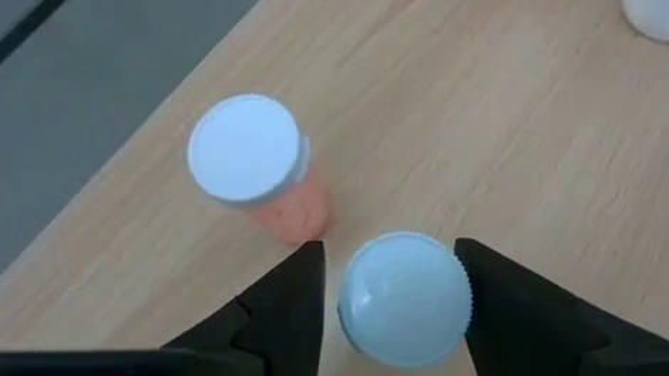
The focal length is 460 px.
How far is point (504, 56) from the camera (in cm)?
17.3
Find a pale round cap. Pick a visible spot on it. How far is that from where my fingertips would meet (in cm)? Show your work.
Where the fingertips would meet: at (388, 262), depth ≈ 11.0 cm
Pale round cap: at (406, 288), depth ≈ 8.4 cm
Ahead = object depth − fingertip depth = 8.4 − 11.0 = -2.6 cm
Right of the fingertips ≈ 0.1 cm
Down from the fingertips ≈ 0.0 cm
Distance = √(ahead² + right² + down²) = √((-2.6)² + 0.1² + 0.0²) = 2.6 cm
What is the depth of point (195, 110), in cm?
17.8
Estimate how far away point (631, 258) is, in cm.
14.5
